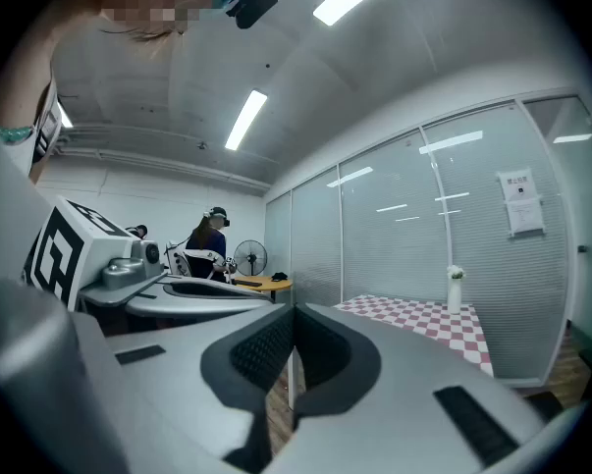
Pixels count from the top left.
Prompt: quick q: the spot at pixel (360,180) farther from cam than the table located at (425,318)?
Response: yes

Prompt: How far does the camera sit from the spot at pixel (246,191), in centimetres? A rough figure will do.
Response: Somewhere near 347 cm.

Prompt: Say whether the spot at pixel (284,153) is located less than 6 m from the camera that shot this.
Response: yes

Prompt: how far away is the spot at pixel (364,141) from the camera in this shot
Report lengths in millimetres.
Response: Depth: 1521 mm.

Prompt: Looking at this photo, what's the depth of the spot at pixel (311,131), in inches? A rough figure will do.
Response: 92 in from the camera.

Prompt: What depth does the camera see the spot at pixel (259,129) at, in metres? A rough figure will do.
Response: Close to 2.52 m.

